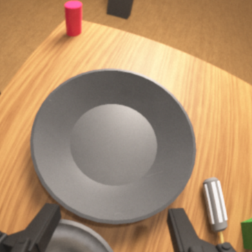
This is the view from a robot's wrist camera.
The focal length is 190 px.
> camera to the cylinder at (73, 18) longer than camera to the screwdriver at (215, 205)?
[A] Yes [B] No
A
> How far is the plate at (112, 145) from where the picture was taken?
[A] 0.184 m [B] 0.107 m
A
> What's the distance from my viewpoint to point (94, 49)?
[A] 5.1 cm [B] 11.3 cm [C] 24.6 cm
C
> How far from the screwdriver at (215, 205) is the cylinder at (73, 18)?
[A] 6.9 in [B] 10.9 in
B
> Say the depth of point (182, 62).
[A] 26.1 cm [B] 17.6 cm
A
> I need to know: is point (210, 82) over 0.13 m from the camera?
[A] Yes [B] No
A
